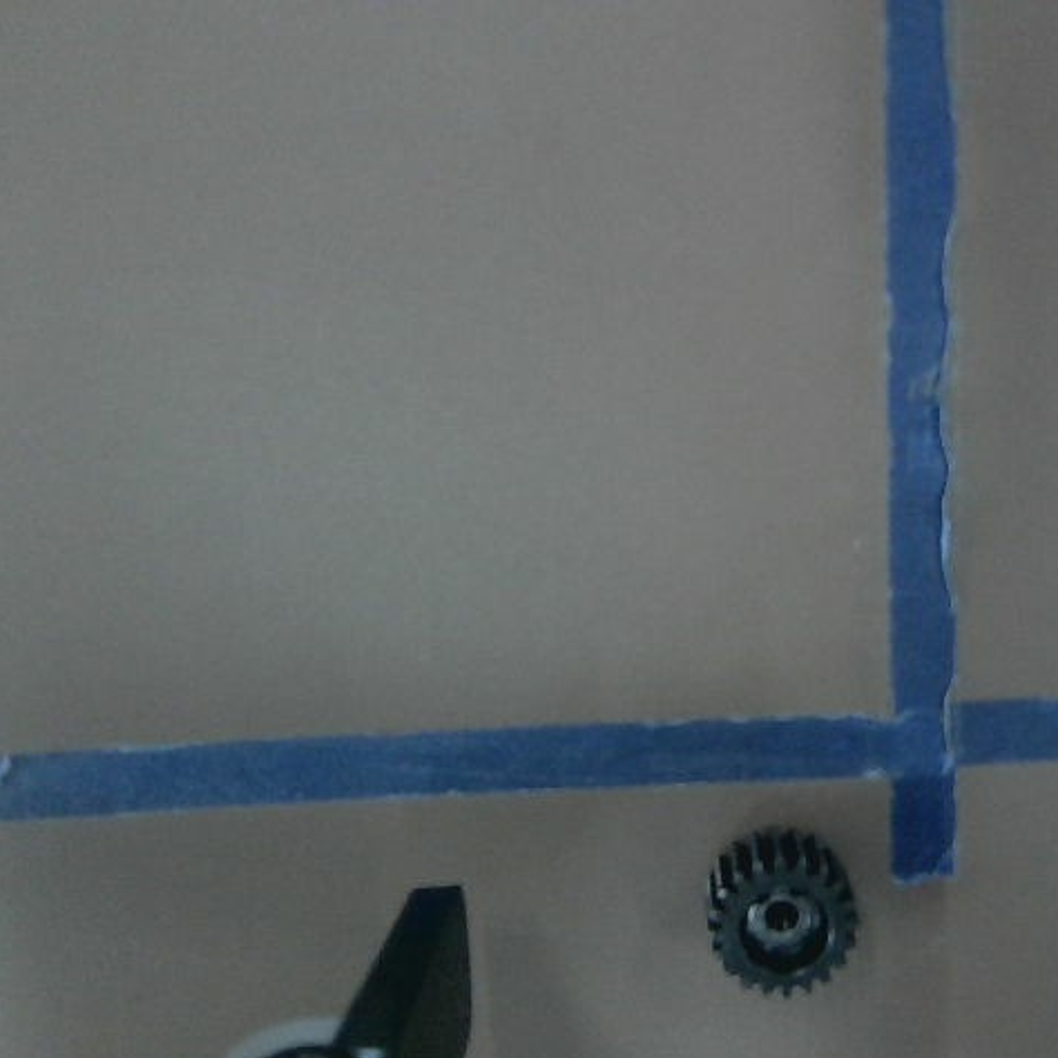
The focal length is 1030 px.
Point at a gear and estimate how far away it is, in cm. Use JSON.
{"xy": [784, 916], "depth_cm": 15.6}
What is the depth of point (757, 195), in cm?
14.6
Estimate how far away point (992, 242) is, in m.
0.15
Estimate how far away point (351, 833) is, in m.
0.16
